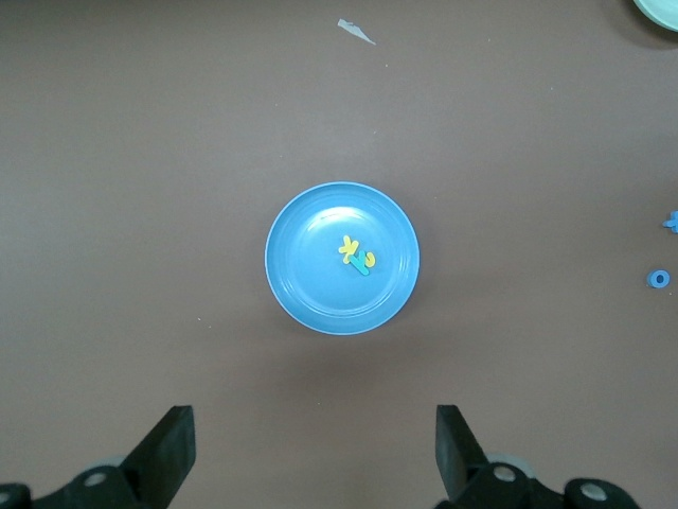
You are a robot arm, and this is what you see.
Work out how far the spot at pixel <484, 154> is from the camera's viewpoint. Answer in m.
0.537 m
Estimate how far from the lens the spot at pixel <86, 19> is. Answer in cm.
51.8 cm
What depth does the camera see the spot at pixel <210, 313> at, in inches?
22.0 in
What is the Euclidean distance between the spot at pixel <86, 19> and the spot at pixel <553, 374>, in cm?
77.7 cm
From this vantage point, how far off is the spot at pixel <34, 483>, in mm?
581 mm
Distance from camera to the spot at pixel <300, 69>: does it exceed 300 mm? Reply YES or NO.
YES
